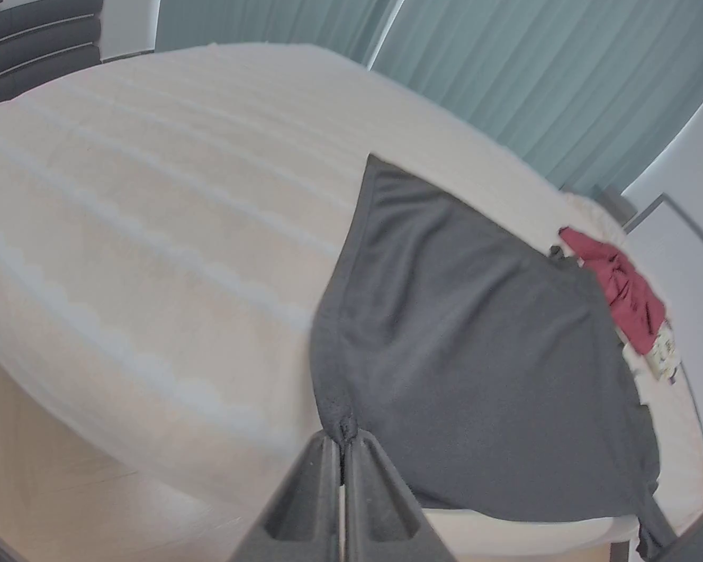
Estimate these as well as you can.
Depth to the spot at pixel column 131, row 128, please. The distance from the camera to the spot at pixel column 131, row 128 is 236 millimeters.
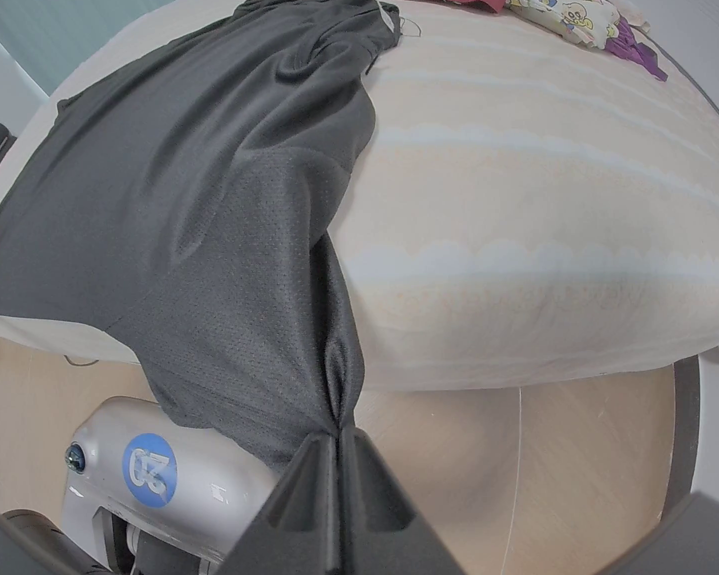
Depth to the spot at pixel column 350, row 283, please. The distance from the camera to the spot at pixel column 350, row 283 is 113 millimeters.
